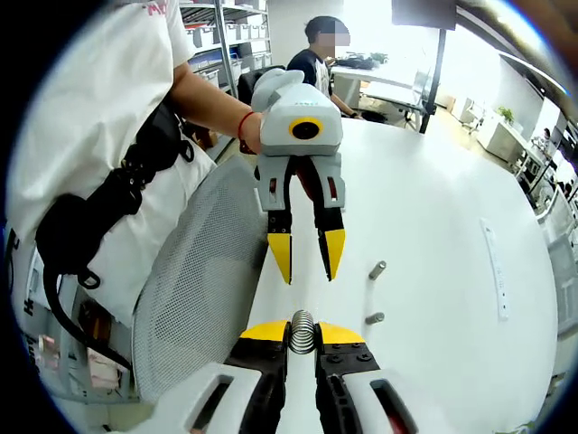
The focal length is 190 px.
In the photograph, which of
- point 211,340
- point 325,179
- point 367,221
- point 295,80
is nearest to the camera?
point 295,80

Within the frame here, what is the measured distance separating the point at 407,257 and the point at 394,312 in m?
0.117

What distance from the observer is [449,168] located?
486 mm

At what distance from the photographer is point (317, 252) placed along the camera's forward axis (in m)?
0.358

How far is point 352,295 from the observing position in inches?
12.18

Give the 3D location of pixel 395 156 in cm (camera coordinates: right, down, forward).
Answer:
(30.4, -23.2, 51.0)

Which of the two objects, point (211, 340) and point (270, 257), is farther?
point (270, 257)

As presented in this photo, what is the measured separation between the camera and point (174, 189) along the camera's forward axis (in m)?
0.205

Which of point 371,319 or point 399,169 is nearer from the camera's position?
point 371,319

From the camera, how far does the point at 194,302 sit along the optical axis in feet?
0.826

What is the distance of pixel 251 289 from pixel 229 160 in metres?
0.248

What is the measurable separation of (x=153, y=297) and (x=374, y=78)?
89.71 inches

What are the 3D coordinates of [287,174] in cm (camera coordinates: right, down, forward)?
(-1.0, -5.8, 18.7)

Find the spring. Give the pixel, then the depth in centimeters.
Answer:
(303, 324), 10.6 centimeters

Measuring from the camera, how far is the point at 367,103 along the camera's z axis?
231.0 cm

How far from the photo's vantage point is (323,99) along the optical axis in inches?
5.07

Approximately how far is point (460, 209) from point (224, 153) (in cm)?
193.9

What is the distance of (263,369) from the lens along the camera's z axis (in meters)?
0.061
